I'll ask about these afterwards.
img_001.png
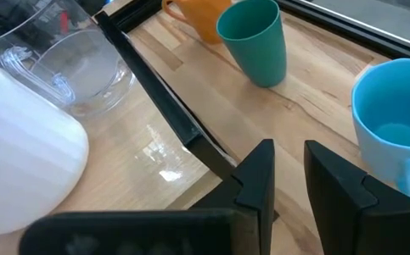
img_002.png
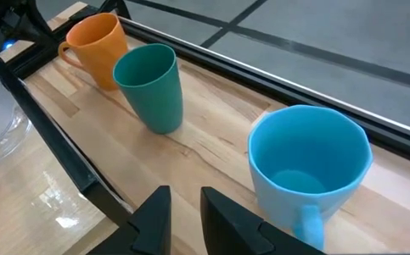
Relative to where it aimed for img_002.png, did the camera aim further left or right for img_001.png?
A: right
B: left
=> B
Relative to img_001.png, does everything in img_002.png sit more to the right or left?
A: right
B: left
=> B
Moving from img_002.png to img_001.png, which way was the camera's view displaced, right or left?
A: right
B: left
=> B
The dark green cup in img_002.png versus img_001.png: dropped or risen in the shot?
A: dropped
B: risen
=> A
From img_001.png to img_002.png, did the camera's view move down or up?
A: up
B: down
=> A
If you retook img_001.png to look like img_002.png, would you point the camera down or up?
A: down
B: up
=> B
